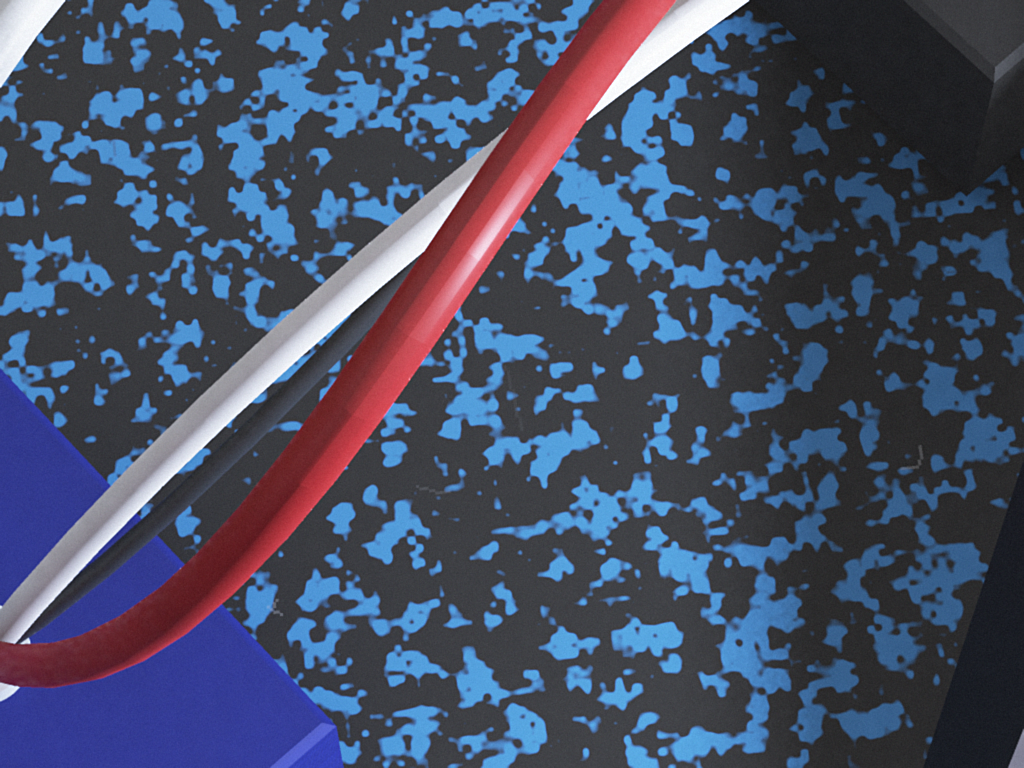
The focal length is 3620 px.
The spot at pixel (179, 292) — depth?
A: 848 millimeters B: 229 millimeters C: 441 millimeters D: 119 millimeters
A
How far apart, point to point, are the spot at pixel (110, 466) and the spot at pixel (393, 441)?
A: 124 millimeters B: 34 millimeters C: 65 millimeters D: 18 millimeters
C
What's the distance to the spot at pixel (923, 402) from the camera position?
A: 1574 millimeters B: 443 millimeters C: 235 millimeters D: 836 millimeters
D
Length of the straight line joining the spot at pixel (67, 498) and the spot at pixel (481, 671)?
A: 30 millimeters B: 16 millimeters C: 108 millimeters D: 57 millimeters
C
